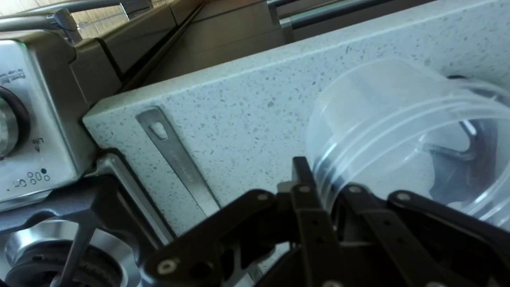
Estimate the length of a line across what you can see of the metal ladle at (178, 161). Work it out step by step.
True span ~ 2.0 cm
Edge pixels: (170, 167), (189, 154)
Span in the image = sqrt((189 - 170)**2 + (167 - 154)**2) = 23 px
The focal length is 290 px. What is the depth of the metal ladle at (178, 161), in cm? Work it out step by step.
Distance from the camera = focal length * true span / span in the image = 290 * 2.0 / 23 = 25.2 cm
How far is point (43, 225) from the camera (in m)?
0.316
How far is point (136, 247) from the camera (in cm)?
25.6
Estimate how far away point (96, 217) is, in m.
0.224
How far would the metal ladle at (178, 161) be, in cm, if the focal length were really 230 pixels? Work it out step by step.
Distance from the camera = focal length * true span / span in the image = 230 * 2.0 / 23 = 20.0 cm
